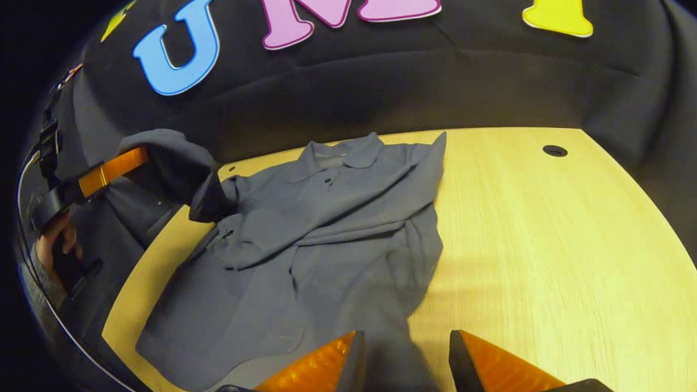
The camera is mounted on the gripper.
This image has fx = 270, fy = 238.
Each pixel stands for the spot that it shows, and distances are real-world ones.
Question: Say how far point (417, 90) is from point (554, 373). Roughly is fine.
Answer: 0.57 metres

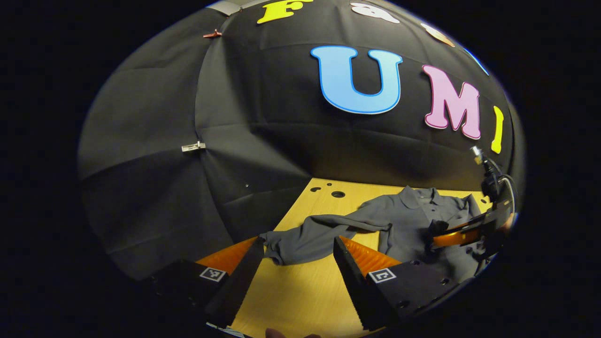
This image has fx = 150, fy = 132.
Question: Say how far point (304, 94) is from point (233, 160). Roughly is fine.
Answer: 0.41 metres

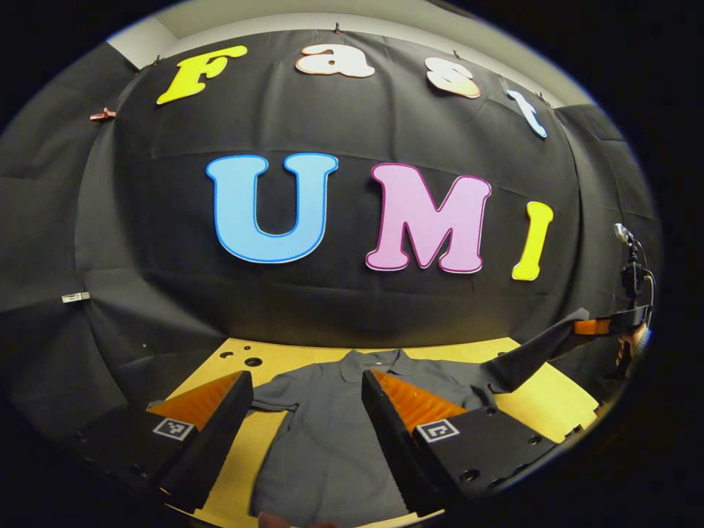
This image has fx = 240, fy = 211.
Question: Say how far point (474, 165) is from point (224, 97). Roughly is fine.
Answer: 0.75 metres

